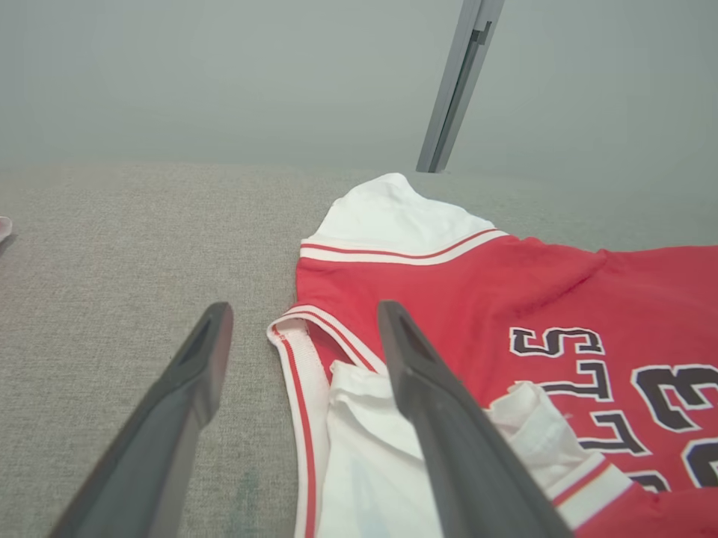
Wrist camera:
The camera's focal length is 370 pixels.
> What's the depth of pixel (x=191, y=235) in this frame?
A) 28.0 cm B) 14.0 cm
A
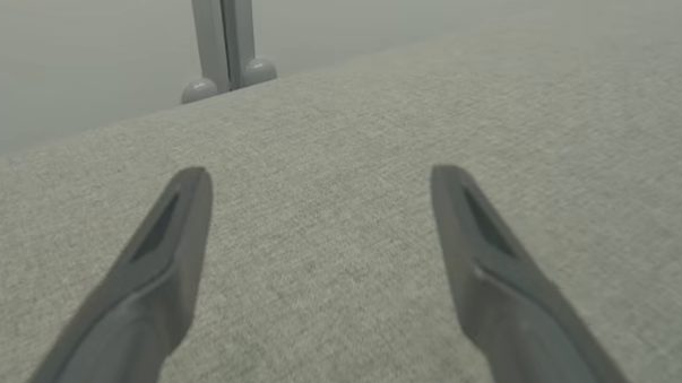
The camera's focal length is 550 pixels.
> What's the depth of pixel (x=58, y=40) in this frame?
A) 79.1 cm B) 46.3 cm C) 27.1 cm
B
